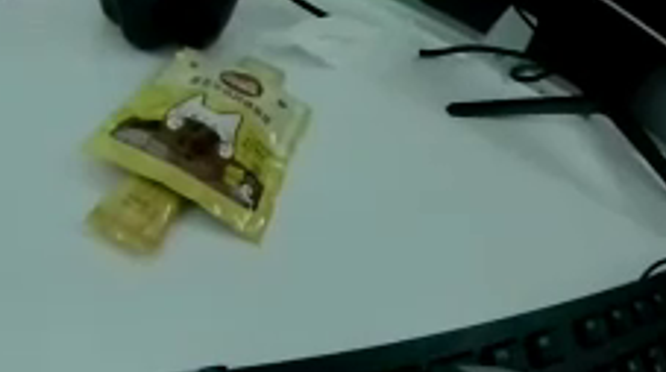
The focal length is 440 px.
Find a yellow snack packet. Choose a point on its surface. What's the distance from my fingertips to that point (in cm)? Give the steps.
Where the fingertips would meet: at (355, 350), depth ≈ 11.0 cm
Yellow snack packet: at (215, 136), depth ≈ 18.6 cm
Ahead = object depth − fingertip depth = 18.6 − 11.0 = 7.6 cm
Right of the fingertips ≈ -5.5 cm
Down from the fingertips ≈ -5.8 cm
Distance = √(ahead² + right² + down²) = √(7.6² + (-5.5)² + (-5.8)²) = 11.0 cm
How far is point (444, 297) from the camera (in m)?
0.187
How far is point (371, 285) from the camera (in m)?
0.178
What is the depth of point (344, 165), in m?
0.228
